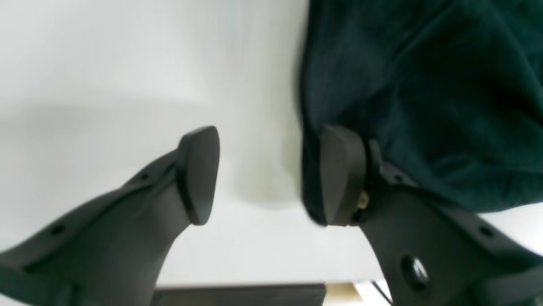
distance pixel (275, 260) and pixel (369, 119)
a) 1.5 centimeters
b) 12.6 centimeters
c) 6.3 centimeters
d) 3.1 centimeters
b) 12.6 centimeters
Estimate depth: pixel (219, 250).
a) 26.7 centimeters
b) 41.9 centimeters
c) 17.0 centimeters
c) 17.0 centimeters
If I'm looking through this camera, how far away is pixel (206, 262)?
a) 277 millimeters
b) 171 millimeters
b) 171 millimeters
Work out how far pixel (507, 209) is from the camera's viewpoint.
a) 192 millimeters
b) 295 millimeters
a) 192 millimeters
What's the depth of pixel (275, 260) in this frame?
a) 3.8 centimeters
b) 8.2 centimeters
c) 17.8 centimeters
c) 17.8 centimeters
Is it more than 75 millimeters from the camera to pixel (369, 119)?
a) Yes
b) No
a) Yes
